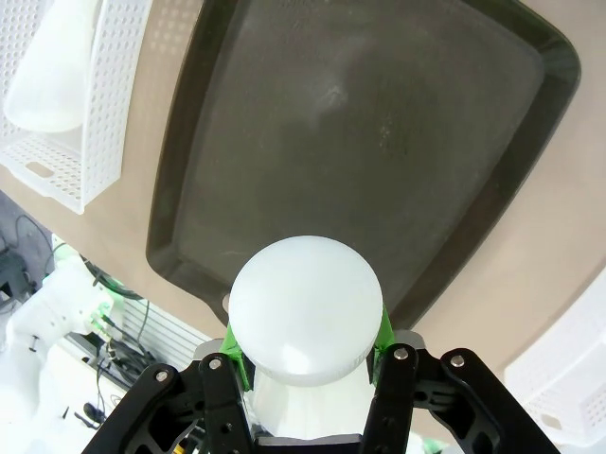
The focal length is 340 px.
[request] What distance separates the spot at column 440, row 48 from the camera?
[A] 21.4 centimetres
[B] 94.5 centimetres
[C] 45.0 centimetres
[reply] A
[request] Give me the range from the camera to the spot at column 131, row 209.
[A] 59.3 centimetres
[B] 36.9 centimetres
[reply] B
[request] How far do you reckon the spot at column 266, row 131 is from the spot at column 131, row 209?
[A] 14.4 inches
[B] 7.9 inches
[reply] B
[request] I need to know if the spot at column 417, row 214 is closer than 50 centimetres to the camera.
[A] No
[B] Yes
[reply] B
